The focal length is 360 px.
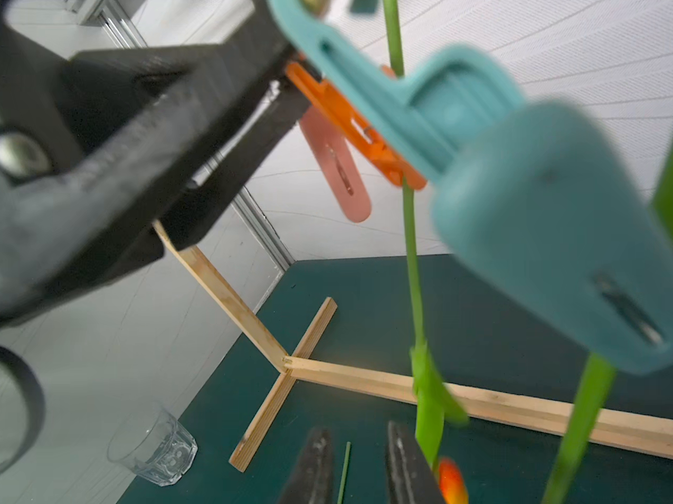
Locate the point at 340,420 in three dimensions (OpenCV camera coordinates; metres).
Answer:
(0.007, 0.205, 0.466)

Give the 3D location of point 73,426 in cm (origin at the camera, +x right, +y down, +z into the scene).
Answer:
(-40.4, 25.0, 56.8)

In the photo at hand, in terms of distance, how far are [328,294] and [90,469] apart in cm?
46.0

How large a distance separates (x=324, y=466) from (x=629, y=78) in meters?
0.473

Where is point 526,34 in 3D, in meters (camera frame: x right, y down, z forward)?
(0.214, -0.228, 0.387)

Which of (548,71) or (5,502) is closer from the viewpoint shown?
(548,71)

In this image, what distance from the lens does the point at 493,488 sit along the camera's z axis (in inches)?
12.87

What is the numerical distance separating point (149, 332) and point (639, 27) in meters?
0.780

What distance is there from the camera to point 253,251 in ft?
2.666

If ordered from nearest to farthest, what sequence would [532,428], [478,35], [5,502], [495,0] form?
[532,428]
[495,0]
[478,35]
[5,502]

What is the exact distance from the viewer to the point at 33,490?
1.759 feet

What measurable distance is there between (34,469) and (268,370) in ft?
1.144

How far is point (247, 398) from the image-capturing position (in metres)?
0.585

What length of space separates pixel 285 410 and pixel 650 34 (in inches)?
23.47

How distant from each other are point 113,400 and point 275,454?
0.315m

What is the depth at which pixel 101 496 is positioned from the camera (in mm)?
588

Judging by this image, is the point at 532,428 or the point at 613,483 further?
the point at 532,428

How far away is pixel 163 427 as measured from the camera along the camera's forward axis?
509mm

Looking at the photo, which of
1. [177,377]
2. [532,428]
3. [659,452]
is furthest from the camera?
[177,377]

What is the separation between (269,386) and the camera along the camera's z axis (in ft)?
1.905

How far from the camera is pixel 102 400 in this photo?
59.4cm

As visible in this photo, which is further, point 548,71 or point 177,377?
point 177,377

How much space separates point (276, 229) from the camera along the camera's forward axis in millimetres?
842
